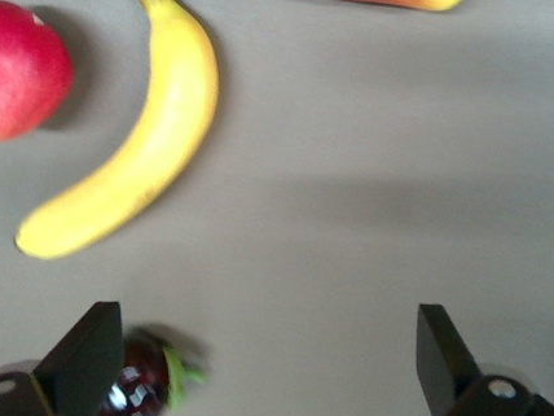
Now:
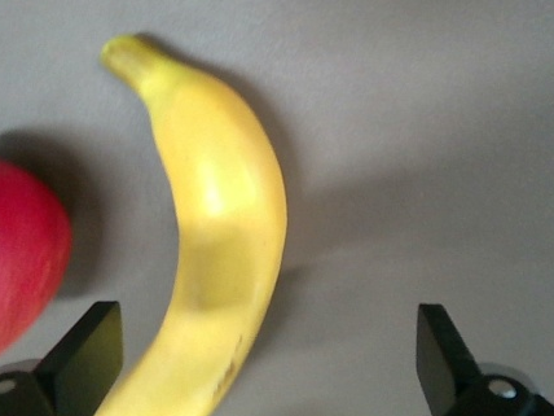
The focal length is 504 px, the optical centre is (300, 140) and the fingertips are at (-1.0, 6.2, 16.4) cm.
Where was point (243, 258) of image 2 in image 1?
[180, 131]
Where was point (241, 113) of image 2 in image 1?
[207, 49]
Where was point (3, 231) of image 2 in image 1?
[43, 63]
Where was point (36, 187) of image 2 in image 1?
[61, 46]
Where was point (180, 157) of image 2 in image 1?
[162, 61]
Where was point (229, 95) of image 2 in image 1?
[203, 35]
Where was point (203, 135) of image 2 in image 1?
[180, 53]
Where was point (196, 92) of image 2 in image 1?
[184, 26]
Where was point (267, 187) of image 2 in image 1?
[207, 98]
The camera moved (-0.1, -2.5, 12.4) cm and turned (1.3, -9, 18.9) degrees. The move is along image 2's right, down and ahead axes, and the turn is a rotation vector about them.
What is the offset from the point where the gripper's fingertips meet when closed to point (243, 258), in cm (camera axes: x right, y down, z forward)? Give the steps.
Match in image 1: (180, 131)
Lens distortion: small
Corrected for the turn = (180, 131) rotated by (-1.3, 9, -18.9) degrees = (265, 168)
Disparity in y = 168 - 258 = -90 px
Pixels from centre = 168 - 140 = 28 px
Depth = (focal length · move down - pixels from centre · move ahead) / disparity = (504 · (-2.5) - 28 · 12.4) / (-90) = (-1260 - 347.2) / (-90) = -1607.2 / (-90) = 17.9 cm
Right of the camera = (x - centre x) · depth / focal length = (243 - 300) · 17.9 / 504 = -2.0 cm
Down from the camera = (y - centre y) · depth / focal length = (258 - 140) · 17.9 / 504 = 4.2 cm
From the fingertips = (right, down, depth) - fingertips = (-2.0, 4.2, 17.9) - (-1.0, 6.2, 16.4) = (-1.0, -2.0, 1.5) cm
Is that point where the fingertips would close? no
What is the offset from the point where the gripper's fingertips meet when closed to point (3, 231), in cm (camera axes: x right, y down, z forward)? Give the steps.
Match in image 1: (43, 63)
Lens distortion: small
Corrected for the turn = (43, 63) rotated by (-1.3, 9, -18.9) degrees = (127, 148)
Disparity in x = 127 - 3 = 124 px
Pixels from centre = 127 - 300 = -173 px
Depth = (focal length · move right - pixels from centre · move ahead) / disparity = (504 · (-0.1) - (-173) · 12.4) / 124 = (-50.4 - (-2145.2)) / 124 = 2094.8 / 124 = 16.9 cm
Right of the camera = (x - centre x) · depth / focal length = (3 - 300) · 16.9 / 504 = -10.0 cm
Down from the camera = (y - centre y) · depth / focal length = (231 - 140) · 16.9 / 504 = 3.1 cm
From the fingertips = (right, down, depth) - fingertips = (-10.0, 3.1, 16.9) - (-1.0, 6.2, 16.4) = (-9.0, -3.1, 0.5) cm
Is that point where the fingertips would close? no
